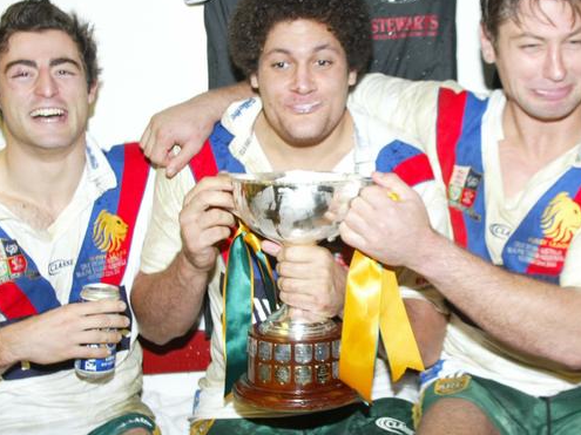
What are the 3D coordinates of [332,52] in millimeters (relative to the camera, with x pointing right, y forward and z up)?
(119, 2400, 466)

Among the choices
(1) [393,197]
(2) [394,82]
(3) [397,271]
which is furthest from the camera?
(2) [394,82]

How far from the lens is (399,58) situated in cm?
307

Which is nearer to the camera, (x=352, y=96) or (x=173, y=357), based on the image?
(x=352, y=96)

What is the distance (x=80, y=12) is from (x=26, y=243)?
1.05m

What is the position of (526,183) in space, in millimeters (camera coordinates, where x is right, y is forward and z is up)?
(679, 2436, 98)

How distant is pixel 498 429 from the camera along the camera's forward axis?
230cm

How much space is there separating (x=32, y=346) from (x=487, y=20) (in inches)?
62.3

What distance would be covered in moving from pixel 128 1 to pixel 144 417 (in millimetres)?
1546

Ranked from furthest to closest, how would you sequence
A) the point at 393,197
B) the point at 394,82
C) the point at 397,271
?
the point at 394,82 > the point at 397,271 > the point at 393,197

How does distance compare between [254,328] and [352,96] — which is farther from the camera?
[352,96]

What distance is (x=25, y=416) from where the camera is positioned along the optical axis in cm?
248

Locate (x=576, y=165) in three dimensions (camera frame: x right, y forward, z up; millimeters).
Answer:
(802, 2367, 145)

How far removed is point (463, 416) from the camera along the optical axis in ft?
7.41

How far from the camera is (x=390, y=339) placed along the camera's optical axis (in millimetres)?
2195

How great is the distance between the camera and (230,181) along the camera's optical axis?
214cm

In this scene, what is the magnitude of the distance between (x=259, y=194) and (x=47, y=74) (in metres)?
1.00

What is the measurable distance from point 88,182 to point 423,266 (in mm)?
1147

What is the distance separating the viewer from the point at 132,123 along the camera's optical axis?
329 cm

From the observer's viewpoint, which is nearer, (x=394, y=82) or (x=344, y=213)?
(x=344, y=213)

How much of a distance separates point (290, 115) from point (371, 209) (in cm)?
49

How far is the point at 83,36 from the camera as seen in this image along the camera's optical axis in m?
2.81

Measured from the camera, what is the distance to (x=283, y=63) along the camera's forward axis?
2407mm
